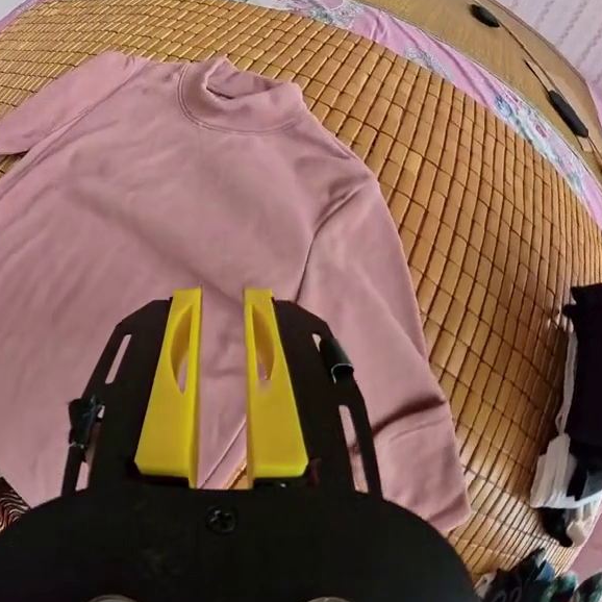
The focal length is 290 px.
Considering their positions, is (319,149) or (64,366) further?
(319,149)

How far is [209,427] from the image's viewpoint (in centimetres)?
22.6

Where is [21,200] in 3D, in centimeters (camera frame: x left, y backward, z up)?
(32.4, -22.4, 12.3)

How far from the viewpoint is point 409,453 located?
0.257 metres

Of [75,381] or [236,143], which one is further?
[236,143]

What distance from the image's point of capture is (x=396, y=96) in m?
0.355

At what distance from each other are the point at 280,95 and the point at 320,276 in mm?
234

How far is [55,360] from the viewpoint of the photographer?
203 mm

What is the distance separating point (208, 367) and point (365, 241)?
0.626ft

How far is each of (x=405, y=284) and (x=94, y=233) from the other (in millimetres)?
321

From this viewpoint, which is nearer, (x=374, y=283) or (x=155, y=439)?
(x=155, y=439)

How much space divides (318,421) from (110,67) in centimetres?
49.6

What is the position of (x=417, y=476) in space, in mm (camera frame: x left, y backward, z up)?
(-124, -255, -169)

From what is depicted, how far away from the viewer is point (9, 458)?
170mm

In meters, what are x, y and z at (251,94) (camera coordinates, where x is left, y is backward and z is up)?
(0.047, -0.300, 0.251)

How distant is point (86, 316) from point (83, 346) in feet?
0.097

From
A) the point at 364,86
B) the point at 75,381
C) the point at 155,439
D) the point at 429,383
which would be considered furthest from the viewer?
the point at 364,86

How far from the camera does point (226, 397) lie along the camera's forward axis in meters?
0.234

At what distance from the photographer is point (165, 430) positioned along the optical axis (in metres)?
0.060

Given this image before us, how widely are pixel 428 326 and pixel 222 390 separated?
0.213 m

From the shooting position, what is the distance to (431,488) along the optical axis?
254mm

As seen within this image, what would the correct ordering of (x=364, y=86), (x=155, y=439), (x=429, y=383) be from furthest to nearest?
(x=364, y=86), (x=429, y=383), (x=155, y=439)

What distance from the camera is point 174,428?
0.202 ft
